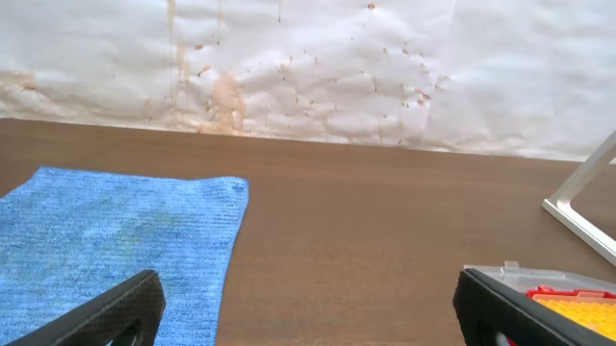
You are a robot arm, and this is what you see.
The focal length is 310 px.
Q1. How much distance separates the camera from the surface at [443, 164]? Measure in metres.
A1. roughly 0.573 m

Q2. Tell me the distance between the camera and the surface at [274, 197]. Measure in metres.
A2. roughly 0.433 m

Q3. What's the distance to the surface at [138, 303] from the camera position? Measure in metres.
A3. roughly 0.087 m

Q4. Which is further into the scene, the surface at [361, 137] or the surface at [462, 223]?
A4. the surface at [361, 137]

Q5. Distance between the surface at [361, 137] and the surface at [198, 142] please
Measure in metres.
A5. roughly 0.307 m

